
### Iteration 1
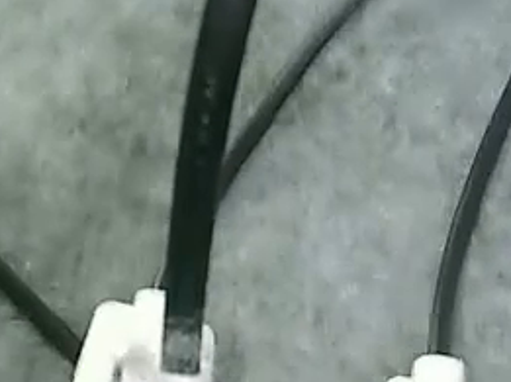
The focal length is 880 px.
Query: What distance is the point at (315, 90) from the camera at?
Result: Approx. 24.0 cm.
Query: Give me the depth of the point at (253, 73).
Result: Approx. 24.1 cm.
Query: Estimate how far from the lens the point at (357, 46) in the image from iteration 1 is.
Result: Approx. 24.5 cm.
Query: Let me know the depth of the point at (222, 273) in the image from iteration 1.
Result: Approx. 22.0 cm.

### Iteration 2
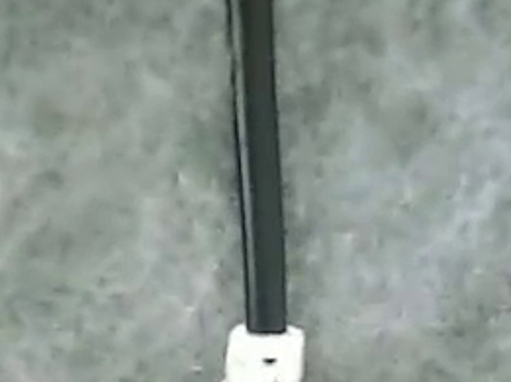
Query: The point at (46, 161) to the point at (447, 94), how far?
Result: Approx. 4.9 cm.

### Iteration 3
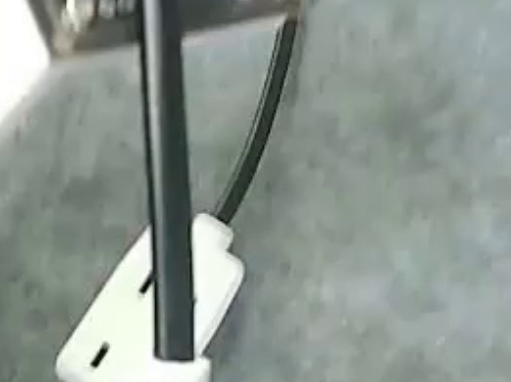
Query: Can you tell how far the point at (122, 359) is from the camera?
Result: Approx. 21.1 cm.
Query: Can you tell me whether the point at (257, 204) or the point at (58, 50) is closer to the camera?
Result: The point at (58, 50).
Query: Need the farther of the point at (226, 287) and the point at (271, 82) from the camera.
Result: The point at (271, 82).
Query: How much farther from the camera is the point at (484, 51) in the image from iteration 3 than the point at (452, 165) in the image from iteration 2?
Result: 16.5 cm.
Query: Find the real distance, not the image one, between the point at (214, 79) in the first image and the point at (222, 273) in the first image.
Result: Approx. 11.6 cm.
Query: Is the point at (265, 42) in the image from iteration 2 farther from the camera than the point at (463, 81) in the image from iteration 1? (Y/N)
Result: N.
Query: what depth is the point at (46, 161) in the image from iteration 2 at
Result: Approx. 10.7 cm.
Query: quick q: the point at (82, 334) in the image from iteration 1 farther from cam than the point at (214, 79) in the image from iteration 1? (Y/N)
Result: Y.
